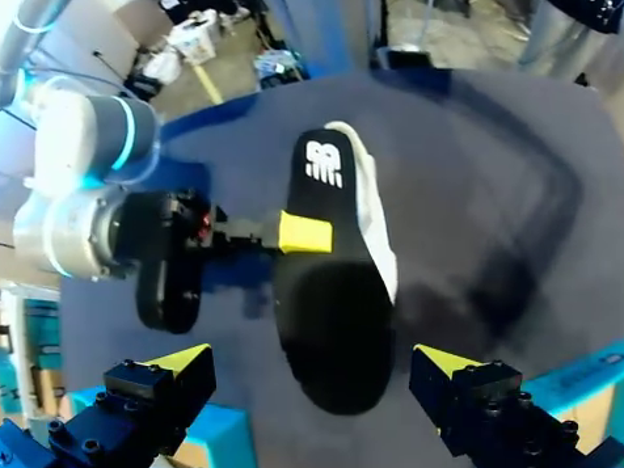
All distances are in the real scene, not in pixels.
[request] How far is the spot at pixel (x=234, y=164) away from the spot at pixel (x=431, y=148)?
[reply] 37.3 cm.
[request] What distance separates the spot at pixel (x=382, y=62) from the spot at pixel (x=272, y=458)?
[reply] 141.4 cm.
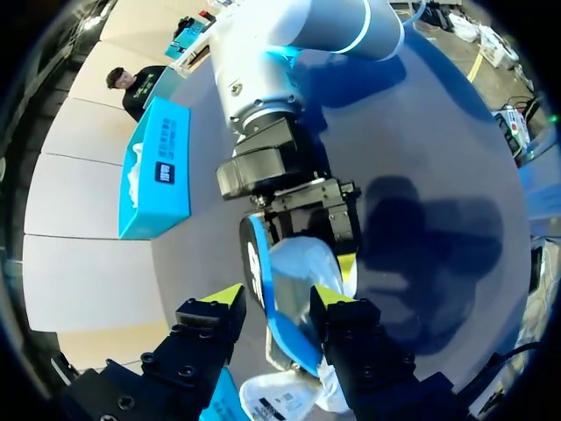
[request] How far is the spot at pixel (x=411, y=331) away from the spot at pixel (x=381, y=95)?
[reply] 33.6 cm.
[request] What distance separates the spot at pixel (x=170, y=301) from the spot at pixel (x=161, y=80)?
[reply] 136.0 cm.
